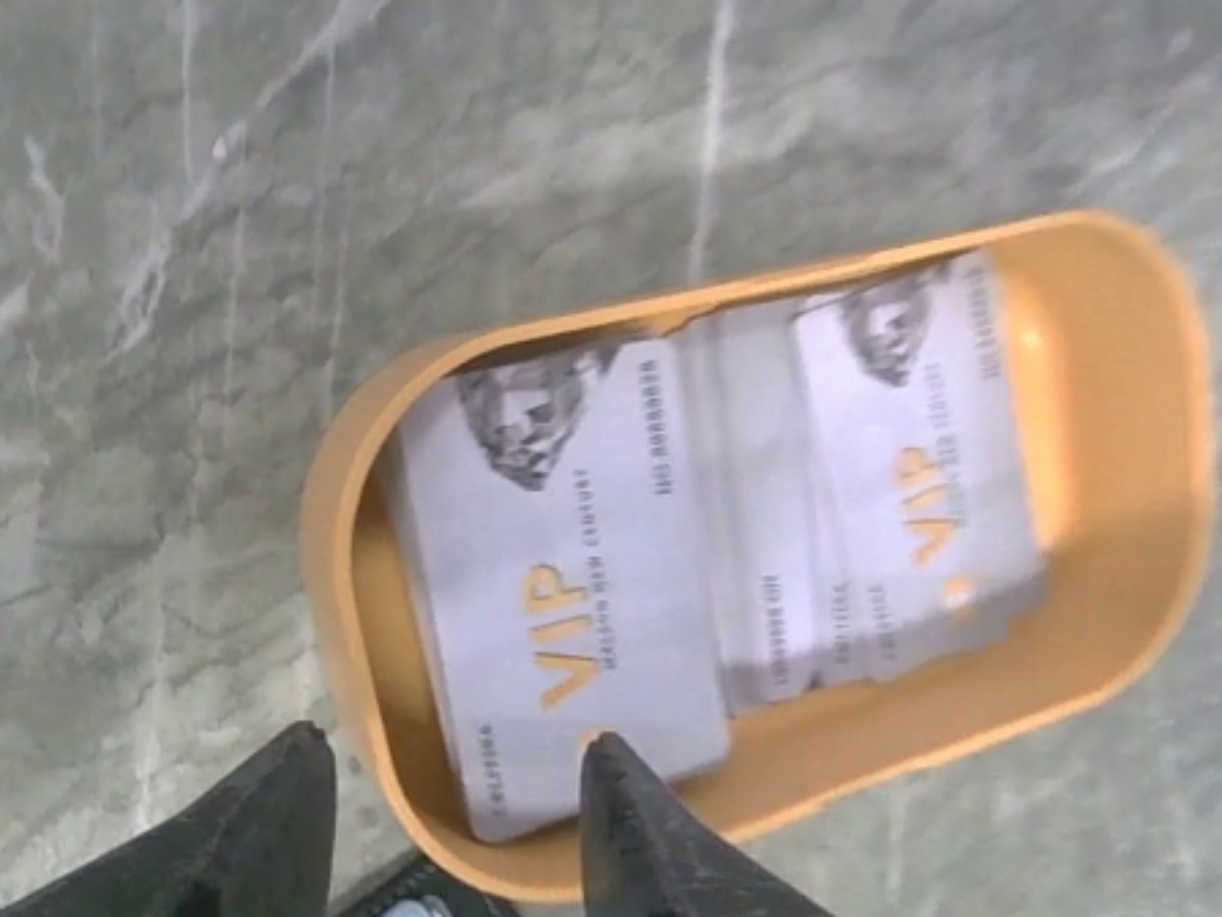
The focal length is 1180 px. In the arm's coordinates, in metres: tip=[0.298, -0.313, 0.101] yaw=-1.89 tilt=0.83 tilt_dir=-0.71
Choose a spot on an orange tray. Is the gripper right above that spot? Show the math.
Orange tray: pixel (1106, 328)
Going straight down, the gripper lands at: (349, 673)
Gap right in the picture ≈ 0.171 m
Gap up in the picture ≈ 0.066 m
Picture right, in the arm's axes = (cos(yaw), sin(yaw)) = (cos(-1.89), sin(-1.89)) = (-0.314, -0.949)
Picture up, in the arm's axes = (-sin(yaw), cos(yaw)) = (0.949, -0.314)
Move = gap right × picture right + gap up × picture up = 0.171 × (-0.314, -0.949) + 0.066 × (0.949, -0.314) = (0.009, -0.183) m
Goal = tip + move = (0.298, -0.313) + (0.009, -0.183) = (0.307, -0.496) m
Length of the move = √(0.009² + (-0.183)²) = 0.183 m
Lined up (within 0.02 m)? 0.183 ≥ 0.02, so no
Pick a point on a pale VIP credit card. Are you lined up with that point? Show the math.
Pale VIP credit card: pixel (544, 448)
Going straight down, the gripper lands at: (349, 673)
Gap right in the picture ≈ 0.037 m
Gap up in the picture ≈ 0.038 m
Picture right, in the arm's axes = (cos(yaw), sin(yaw)) = (cos(-1.89), sin(-1.89)) = (-0.314, -0.949)
Picture up, in the arm's axes = (-sin(yaw), cos(yaw)) = (0.949, -0.314)
Move = gap right × picture right + gap up × picture up = 0.037 × (-0.314, -0.949) + 0.038 × (0.949, -0.314) = (0.024, -0.047) m
Goal = tip + move = (0.298, -0.313) + (0.024, -0.047) = (0.322, -0.360) m
Length of the move = √(0.024² + (-0.047)²) = 0.053 m
Lined up (within 0.02 m)? 0.053 ≥ 0.02, so no
